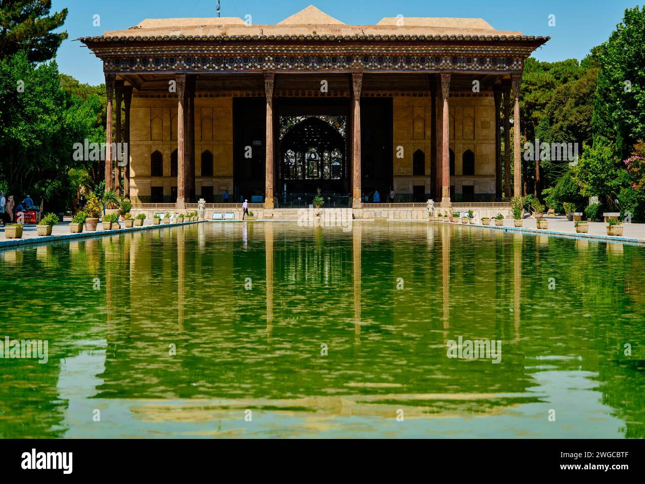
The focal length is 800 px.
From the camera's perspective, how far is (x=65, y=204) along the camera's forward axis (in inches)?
2148

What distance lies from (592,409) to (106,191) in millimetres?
47085

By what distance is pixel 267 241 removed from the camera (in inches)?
1045

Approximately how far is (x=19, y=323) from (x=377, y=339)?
4474mm

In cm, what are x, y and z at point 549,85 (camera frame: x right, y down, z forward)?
(2032, -1401, 7163)

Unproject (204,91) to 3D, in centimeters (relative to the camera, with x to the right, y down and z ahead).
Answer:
(-937, -1191, 6343)

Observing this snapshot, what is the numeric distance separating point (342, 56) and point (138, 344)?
48844 millimetres

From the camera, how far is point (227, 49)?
179 ft

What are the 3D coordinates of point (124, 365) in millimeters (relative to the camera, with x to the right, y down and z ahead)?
(-1818, 1137, 7368)

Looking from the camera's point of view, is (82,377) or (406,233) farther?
(406,233)

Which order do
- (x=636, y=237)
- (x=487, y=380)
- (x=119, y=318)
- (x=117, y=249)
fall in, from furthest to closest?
(x=636, y=237) → (x=117, y=249) → (x=119, y=318) → (x=487, y=380)

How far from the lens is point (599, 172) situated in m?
44.8

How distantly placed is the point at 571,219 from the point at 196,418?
4539 cm

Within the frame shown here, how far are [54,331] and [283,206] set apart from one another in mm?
50916

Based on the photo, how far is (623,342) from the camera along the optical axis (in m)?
8.48

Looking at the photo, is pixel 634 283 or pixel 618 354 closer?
pixel 618 354

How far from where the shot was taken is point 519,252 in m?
21.2

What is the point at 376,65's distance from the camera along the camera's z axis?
55.2 meters

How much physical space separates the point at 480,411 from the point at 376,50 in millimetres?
51131

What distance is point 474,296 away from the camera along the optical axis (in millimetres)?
11970

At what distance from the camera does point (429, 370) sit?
7072 millimetres

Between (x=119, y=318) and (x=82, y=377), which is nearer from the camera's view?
(x=82, y=377)
